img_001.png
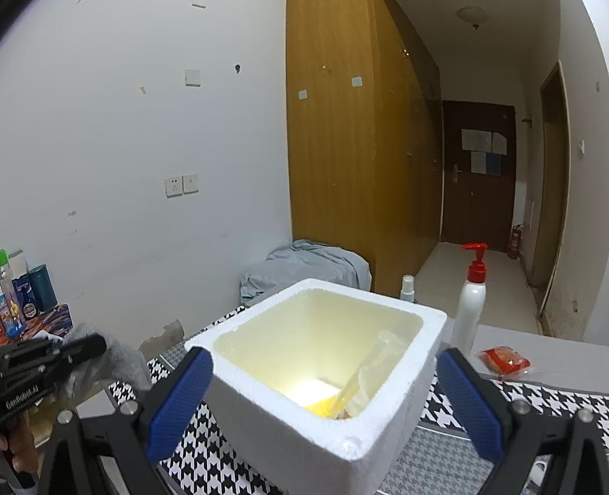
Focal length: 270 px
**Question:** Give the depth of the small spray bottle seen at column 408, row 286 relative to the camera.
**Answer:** 392 mm

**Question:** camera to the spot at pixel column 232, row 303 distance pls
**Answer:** 1447 mm

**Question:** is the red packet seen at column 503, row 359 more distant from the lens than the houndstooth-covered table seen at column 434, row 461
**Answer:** yes

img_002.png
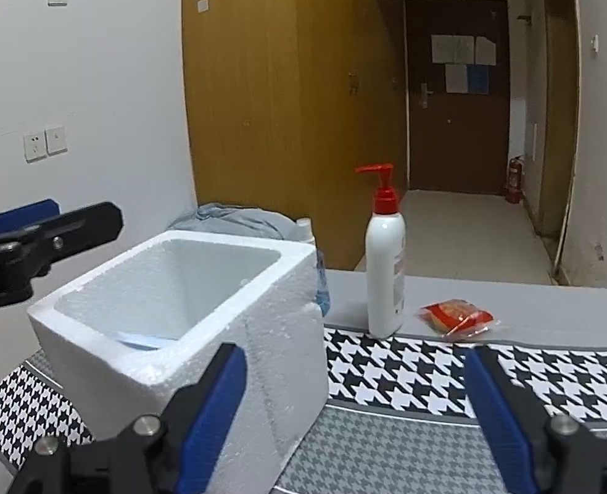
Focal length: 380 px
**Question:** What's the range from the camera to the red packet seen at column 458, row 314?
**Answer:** 418 mm

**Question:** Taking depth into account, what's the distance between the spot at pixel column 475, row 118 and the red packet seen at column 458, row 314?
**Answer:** 3539 mm

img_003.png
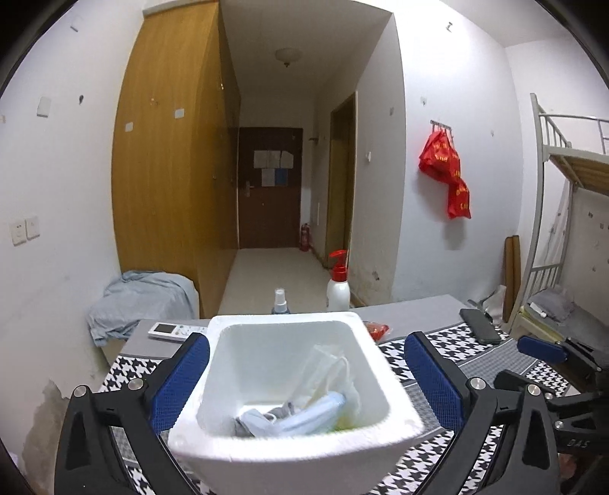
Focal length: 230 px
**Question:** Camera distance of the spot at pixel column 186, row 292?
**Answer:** 1236 mm

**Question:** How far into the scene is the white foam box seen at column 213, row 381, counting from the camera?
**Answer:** 181 mm

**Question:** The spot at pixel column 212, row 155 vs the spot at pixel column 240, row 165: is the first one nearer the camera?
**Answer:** yes

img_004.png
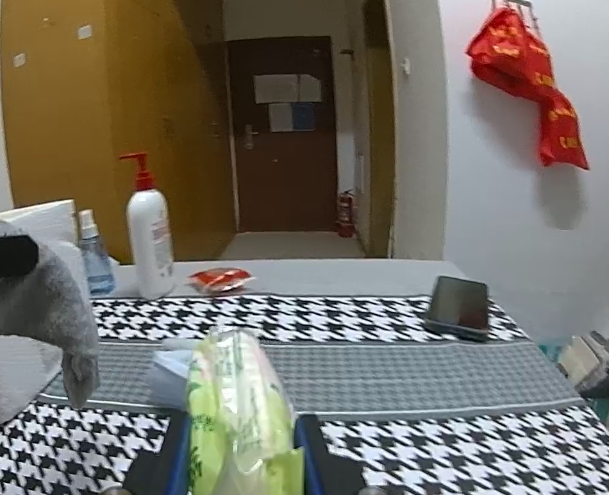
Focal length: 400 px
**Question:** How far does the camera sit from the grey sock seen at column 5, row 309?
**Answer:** 144 mm

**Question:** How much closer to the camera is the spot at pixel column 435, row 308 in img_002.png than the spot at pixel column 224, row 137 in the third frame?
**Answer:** 1688 mm

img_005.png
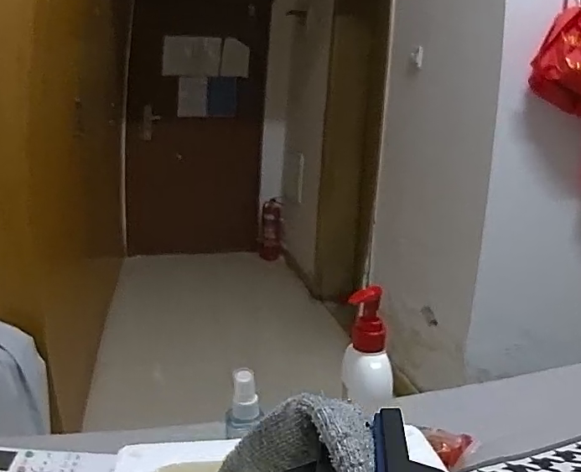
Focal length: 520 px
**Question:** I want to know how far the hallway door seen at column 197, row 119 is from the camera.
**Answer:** 3748 mm

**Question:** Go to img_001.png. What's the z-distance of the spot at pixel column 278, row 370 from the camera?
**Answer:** 287 mm

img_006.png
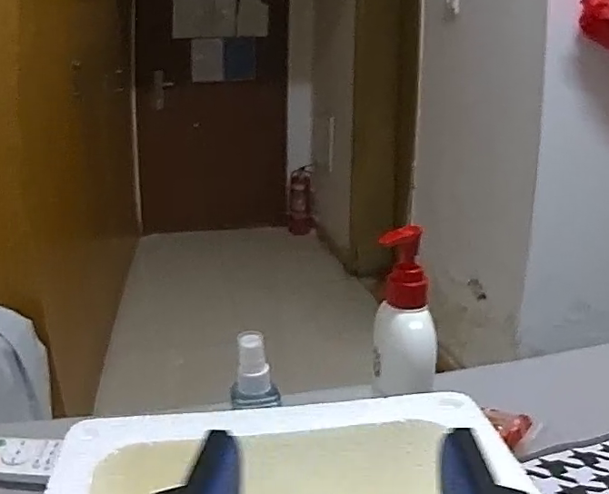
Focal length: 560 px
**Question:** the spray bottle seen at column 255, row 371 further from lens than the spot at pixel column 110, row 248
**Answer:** no

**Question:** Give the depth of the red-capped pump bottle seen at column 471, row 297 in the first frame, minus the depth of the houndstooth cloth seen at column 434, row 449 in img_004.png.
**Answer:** 68 mm

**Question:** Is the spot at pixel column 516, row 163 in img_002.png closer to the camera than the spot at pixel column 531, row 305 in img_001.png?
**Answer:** no

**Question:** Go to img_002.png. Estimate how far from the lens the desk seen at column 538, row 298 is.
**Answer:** 459 mm

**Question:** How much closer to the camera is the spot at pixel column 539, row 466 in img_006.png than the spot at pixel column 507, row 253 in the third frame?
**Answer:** 1250 mm

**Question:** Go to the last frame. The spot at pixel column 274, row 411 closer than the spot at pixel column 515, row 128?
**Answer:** yes

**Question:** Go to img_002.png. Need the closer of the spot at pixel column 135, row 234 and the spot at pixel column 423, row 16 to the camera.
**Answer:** the spot at pixel column 135, row 234

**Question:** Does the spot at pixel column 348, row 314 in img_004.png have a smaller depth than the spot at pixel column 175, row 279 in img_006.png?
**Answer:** yes

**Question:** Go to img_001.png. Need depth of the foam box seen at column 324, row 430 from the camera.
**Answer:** 121 mm

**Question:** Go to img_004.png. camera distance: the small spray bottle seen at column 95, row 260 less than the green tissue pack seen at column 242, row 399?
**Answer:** no

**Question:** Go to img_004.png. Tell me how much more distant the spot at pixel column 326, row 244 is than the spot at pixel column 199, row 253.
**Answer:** 1001 mm

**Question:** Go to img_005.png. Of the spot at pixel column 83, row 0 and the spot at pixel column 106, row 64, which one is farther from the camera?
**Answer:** the spot at pixel column 106, row 64

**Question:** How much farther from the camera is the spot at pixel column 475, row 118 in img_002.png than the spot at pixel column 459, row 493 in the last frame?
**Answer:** 3232 mm

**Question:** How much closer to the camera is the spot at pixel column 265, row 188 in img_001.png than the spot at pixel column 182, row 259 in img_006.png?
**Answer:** 1773 mm

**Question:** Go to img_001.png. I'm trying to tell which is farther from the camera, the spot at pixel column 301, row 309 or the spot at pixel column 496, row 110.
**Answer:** the spot at pixel column 496, row 110

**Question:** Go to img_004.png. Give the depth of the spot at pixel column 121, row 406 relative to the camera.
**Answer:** 279 mm

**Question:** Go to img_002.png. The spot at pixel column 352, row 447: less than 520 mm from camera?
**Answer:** yes

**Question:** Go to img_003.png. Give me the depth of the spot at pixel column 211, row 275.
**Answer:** 1740 mm

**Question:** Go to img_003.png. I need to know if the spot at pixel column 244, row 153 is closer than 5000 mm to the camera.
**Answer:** yes

